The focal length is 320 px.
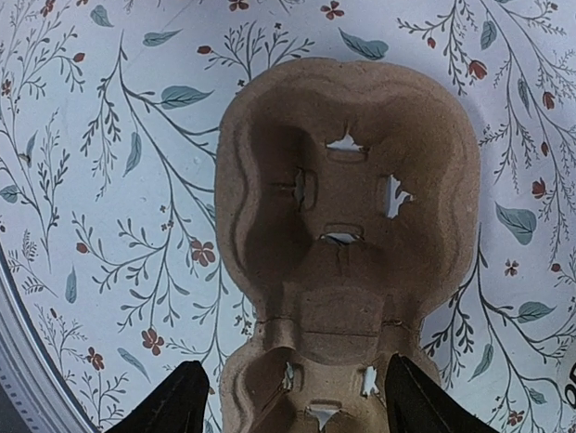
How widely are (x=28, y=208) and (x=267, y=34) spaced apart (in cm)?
21.1

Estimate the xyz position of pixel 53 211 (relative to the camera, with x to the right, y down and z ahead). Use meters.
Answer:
(-0.166, -0.003, 0.181)

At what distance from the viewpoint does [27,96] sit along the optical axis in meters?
0.177

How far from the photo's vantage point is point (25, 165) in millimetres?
182

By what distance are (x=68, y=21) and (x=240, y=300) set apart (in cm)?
23.9

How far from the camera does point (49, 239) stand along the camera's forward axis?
184 millimetres

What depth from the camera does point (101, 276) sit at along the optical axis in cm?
18.1

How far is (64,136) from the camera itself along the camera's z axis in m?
0.175

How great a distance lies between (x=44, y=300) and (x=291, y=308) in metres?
0.205

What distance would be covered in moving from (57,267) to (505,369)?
317 mm

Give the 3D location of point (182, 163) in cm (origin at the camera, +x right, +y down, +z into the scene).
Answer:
(-5.8, -2.9, 16.7)

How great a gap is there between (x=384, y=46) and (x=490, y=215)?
10.8cm

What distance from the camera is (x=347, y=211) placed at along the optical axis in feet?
0.519

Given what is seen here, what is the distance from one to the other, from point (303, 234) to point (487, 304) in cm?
11.6

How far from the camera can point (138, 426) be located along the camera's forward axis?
0.186 ft

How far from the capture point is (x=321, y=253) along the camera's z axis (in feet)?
0.495

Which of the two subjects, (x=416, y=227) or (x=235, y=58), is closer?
(x=416, y=227)

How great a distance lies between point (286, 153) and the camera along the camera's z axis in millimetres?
145

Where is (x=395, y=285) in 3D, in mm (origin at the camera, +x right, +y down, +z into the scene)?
(46, 30, 129)

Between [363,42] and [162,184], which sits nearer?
[363,42]

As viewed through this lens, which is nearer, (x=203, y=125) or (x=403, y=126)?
(x=403, y=126)
